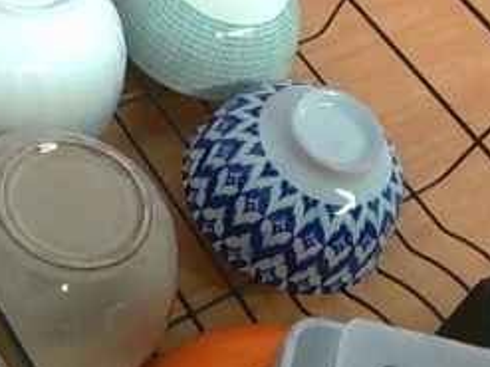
Any idea how wide the blue-and-white bowl at pixel 290,185 is? 10.5cm
The white bowl at pixel 2,42 or the pale green bowl at pixel 209,10, farther from camera? the pale green bowl
Farther one, the tan bowl at pixel 54,258 or the blue-and-white bowl at pixel 290,185? the blue-and-white bowl
